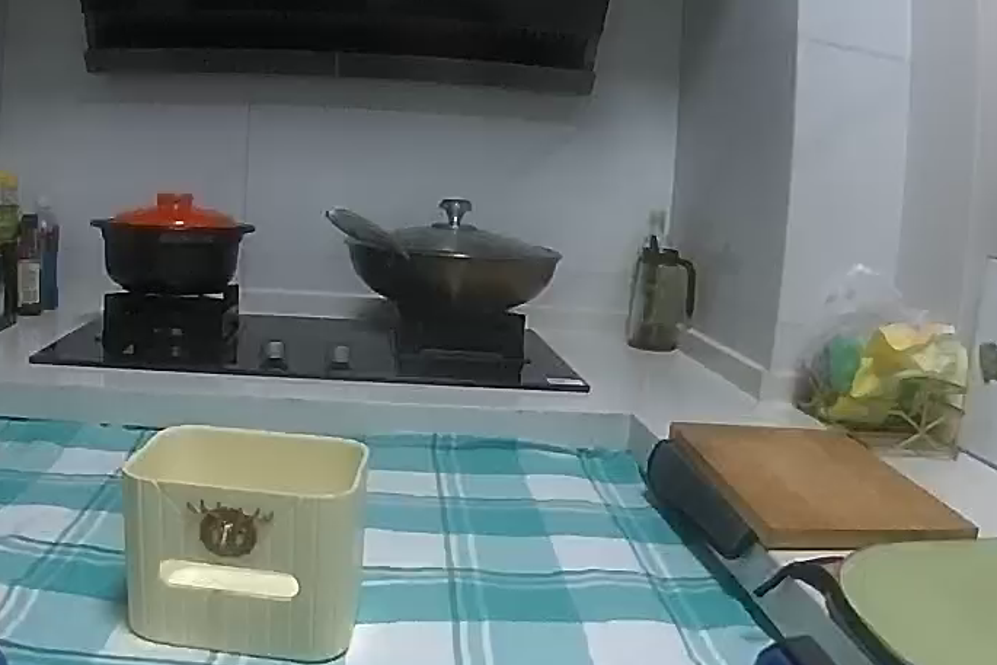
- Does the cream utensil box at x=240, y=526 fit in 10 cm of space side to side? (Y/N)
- N.
